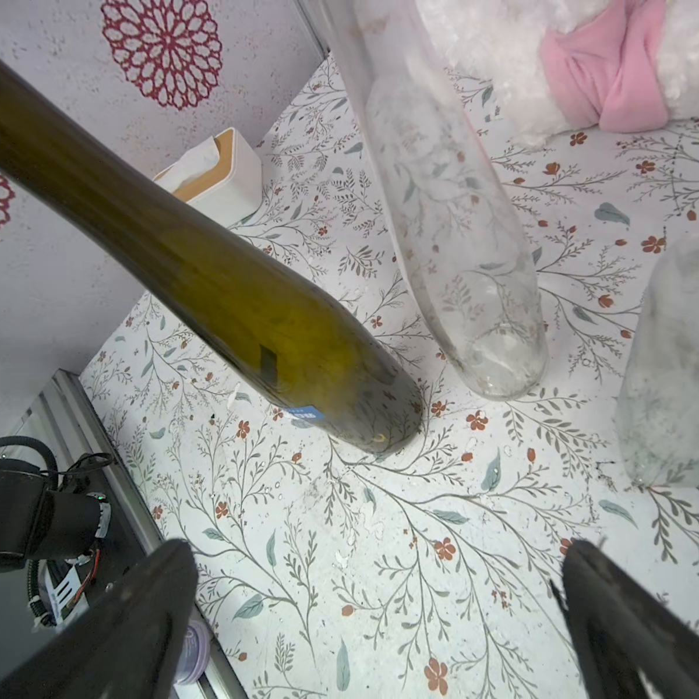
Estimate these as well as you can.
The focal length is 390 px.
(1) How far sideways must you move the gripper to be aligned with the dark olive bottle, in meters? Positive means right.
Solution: -0.056
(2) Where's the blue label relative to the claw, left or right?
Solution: left
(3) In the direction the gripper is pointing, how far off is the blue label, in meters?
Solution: 0.137
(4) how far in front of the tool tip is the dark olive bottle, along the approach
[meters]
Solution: 0.121
